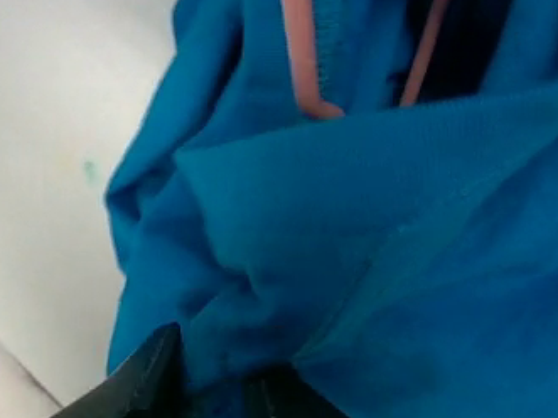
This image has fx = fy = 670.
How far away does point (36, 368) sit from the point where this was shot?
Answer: 9.2 inches
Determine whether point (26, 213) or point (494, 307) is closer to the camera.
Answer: Point (494, 307)
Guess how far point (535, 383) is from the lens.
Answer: 5.8 inches
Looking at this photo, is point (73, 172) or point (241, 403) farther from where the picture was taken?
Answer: Point (73, 172)
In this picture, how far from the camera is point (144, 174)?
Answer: 6.6 inches
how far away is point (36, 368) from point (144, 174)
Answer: 4.3 inches
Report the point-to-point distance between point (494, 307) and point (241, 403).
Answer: 2.3 inches
